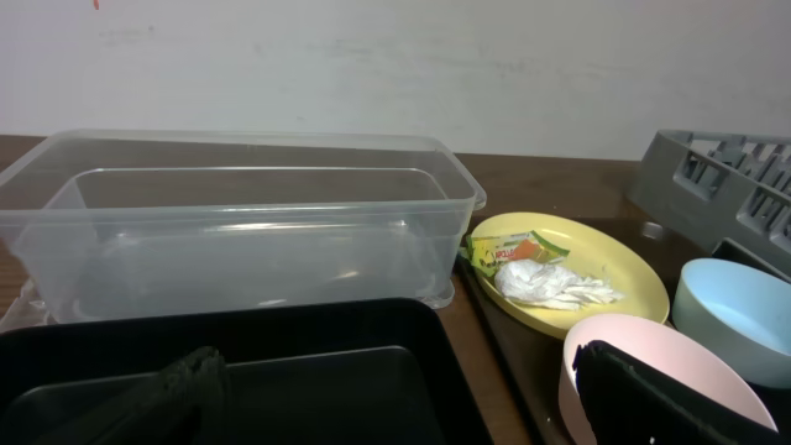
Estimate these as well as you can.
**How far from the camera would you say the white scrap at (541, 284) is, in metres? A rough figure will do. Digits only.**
0.34

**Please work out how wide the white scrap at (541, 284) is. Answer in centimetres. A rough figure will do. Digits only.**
4

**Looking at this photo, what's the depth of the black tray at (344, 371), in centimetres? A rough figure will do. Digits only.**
28

